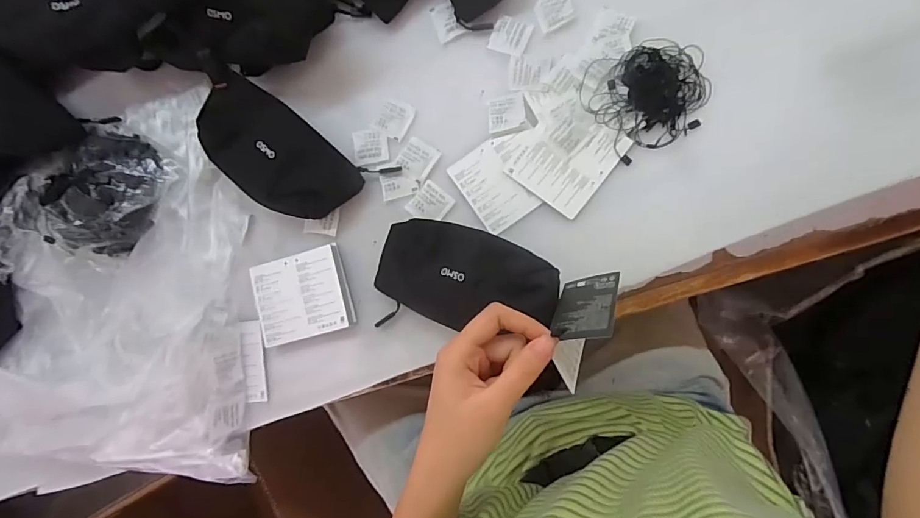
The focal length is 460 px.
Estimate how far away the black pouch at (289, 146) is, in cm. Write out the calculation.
Edges: (211, 88), (345, 204)
Actual size ~ 19.1 cm
Size in the image = sqrt((345 - 211)**2 + (204 - 88)**2) = 177 px
Depth = focal length * actual size / size in the image = 460 * 19.1 / 177 = 49.6 cm
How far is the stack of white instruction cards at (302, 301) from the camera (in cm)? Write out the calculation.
Edges: (255, 306), (347, 283)
Actual size ~ 10.2 cm
Size in the image = sqrt((347 - 255)**2 + (306 - 283)**2) = 95 px
Depth = focal length * actual size / size in the image = 460 * 10.2 / 95 = 49.4 cm
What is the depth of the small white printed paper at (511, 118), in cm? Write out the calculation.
Edges: (487, 119), (525, 109)
Actual size ~ 4.0 cm
Size in the image = sqrt((525 - 487)**2 + (119 - 109)**2) = 39 px
Depth = focal length * actual size / size in the image = 460 * 4.0 / 39 = 47.2 cm
